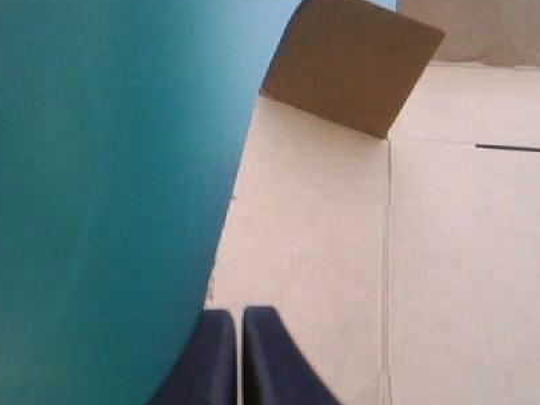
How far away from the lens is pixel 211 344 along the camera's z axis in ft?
0.330

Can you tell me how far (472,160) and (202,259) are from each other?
19.7 centimetres

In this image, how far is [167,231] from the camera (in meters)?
0.411

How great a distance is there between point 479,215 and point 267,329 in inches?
13.33

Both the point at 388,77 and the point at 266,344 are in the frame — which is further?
the point at 388,77

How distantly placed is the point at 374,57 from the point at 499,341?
188 millimetres

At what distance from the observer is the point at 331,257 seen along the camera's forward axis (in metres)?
0.391

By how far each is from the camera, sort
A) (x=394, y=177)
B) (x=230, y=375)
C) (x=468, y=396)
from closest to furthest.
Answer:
(x=230, y=375) < (x=468, y=396) < (x=394, y=177)

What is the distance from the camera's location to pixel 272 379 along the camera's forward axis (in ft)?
0.297

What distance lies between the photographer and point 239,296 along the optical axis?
36.9 cm

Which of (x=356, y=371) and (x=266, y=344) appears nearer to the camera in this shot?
(x=266, y=344)

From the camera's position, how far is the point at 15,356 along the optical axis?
0.345 meters

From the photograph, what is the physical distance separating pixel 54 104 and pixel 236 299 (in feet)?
0.798

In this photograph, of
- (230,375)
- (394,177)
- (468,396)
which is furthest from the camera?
(394,177)

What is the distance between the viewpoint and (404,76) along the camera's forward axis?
0.430 metres

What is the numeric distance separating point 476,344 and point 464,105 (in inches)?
8.22

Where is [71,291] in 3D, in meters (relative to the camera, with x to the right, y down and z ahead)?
(-0.115, 0.051, 0.377)

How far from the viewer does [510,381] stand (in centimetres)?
33.7

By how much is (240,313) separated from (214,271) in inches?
1.37

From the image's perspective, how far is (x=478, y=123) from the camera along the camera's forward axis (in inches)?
19.03

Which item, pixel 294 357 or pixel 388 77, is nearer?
pixel 294 357

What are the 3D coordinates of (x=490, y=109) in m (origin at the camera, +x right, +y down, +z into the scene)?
(0.161, -0.068, 0.495)

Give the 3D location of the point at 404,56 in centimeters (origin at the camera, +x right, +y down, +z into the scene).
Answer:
(8.5, -9.2, 42.0)
